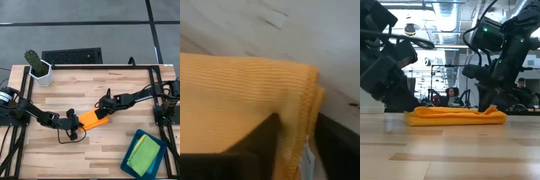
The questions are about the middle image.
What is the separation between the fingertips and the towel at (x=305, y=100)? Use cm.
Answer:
About 2.7 cm
